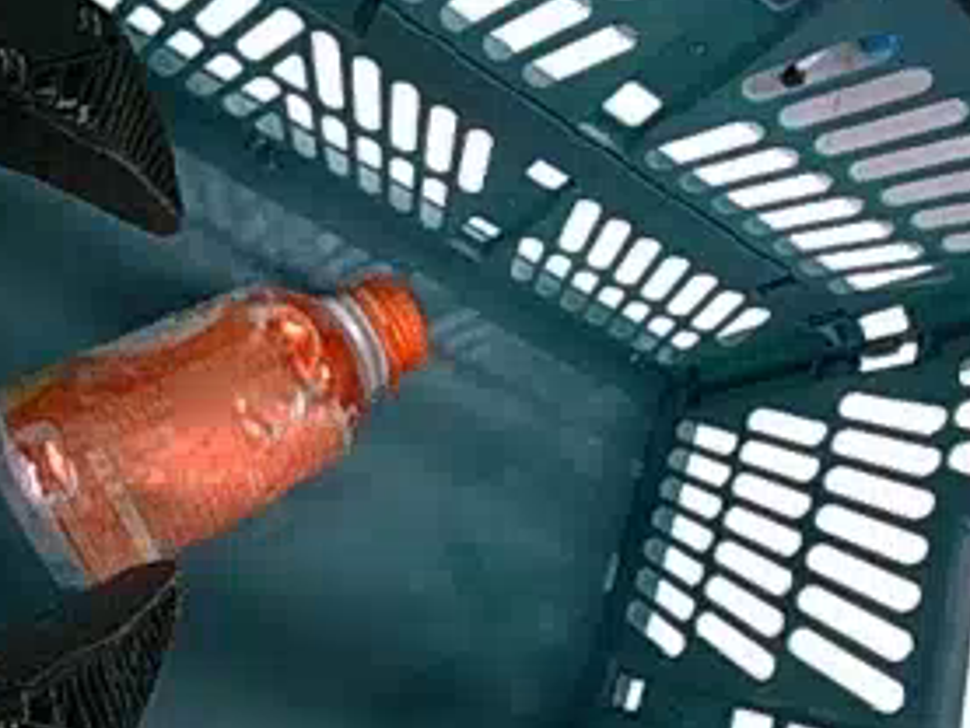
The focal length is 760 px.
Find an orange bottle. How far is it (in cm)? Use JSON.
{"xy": [155, 435], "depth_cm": 20.2}
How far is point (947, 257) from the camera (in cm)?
21.9
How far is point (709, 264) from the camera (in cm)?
26.2
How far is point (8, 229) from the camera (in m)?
0.257
